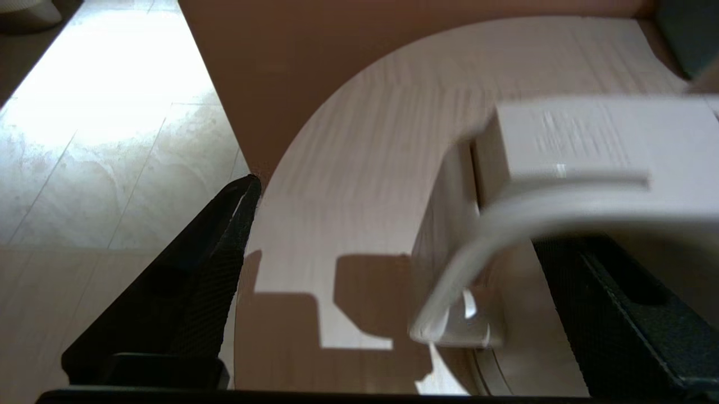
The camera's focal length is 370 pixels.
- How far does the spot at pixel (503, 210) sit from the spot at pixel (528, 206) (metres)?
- 0.005 metres
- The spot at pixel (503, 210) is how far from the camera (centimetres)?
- 7.6 centimetres
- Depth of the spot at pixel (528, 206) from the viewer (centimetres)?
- 7.4 centimetres
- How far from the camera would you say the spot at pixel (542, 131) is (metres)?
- 0.075 metres
